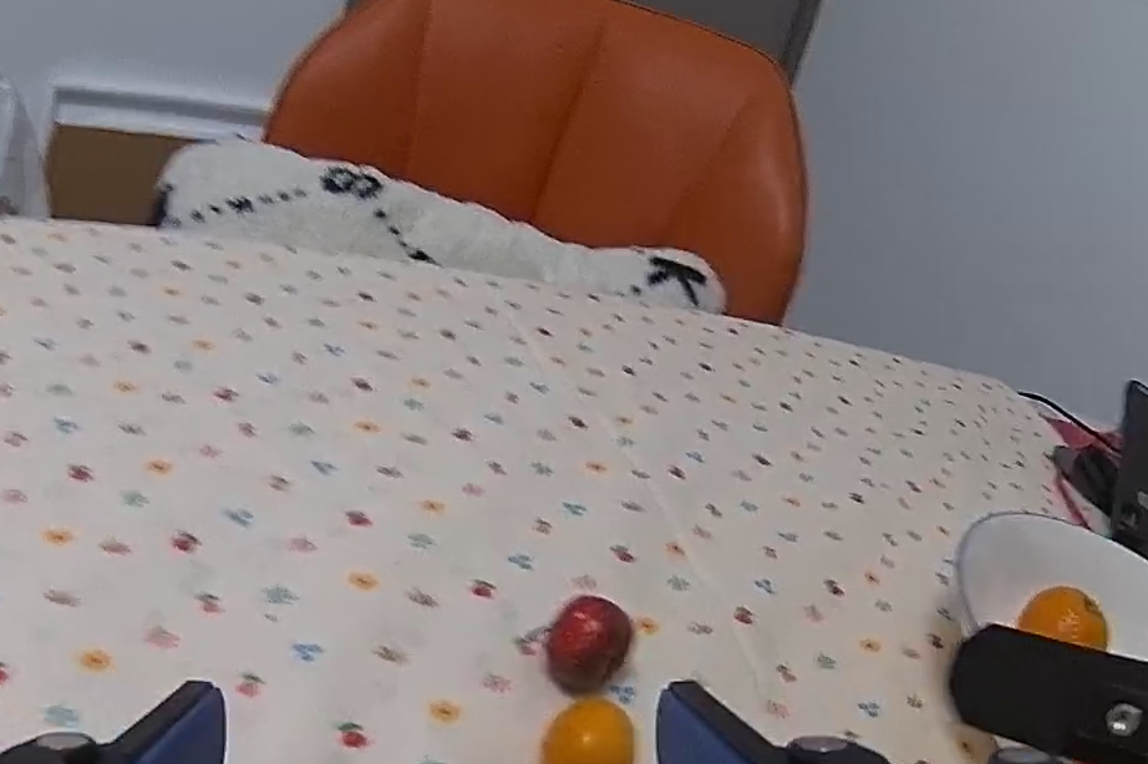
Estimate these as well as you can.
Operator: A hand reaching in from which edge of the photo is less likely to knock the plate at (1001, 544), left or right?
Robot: Left
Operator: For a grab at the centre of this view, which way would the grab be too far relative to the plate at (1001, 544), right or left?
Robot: Left
